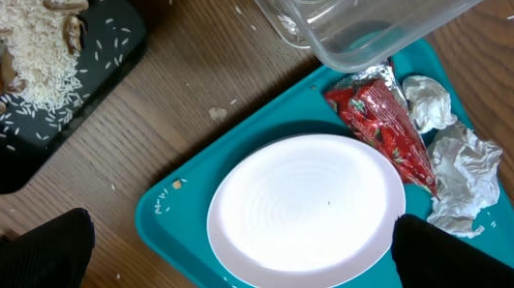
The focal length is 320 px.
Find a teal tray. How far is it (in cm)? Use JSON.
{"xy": [297, 114], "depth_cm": 27.2}
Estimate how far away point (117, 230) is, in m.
0.311
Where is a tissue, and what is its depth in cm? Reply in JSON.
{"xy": [427, 95], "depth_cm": 24.8}
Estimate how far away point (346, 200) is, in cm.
30.5
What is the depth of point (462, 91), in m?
0.280
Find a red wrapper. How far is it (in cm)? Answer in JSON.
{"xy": [366, 105], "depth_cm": 24.5}
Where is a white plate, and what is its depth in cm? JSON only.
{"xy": [308, 204], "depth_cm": 30.5}
